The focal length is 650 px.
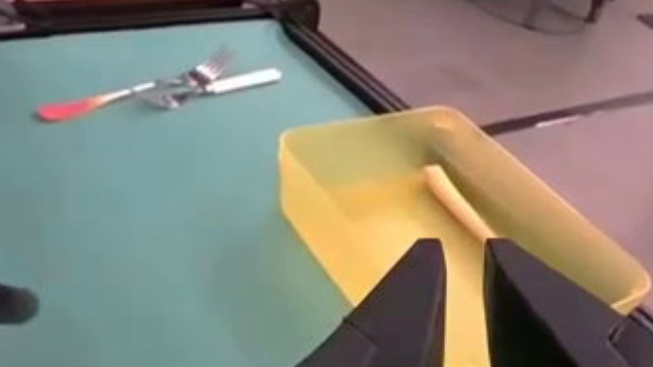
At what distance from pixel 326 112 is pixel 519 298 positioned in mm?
605

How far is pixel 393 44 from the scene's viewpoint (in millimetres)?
2903

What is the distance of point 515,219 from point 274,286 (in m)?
0.215

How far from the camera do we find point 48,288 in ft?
1.469

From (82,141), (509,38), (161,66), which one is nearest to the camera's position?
(82,141)

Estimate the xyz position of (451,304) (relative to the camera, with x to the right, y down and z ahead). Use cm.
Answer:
(9.7, 9.2, 49.1)

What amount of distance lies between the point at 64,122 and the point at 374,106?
29.7 centimetres

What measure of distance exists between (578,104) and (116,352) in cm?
268.1

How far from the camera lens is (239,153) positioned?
0.598 metres

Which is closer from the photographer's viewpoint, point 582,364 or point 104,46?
point 582,364

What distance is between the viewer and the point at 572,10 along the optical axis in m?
3.666

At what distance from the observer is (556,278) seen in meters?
0.086

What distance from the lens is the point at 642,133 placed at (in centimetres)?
262.2

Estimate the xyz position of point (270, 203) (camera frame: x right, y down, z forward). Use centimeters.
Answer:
(-4.4, 1.6, 55.1)

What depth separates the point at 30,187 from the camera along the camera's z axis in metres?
0.523

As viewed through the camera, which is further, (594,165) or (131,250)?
(594,165)

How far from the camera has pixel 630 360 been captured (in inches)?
2.49
